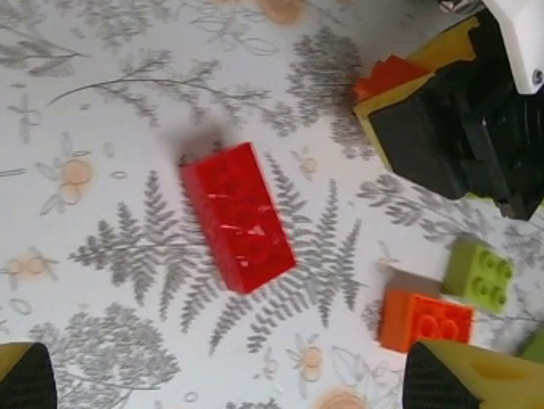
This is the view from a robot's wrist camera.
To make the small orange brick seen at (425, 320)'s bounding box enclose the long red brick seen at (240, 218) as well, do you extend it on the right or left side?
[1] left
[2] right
1
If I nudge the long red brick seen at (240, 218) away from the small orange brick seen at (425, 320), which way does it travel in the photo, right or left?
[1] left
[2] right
1
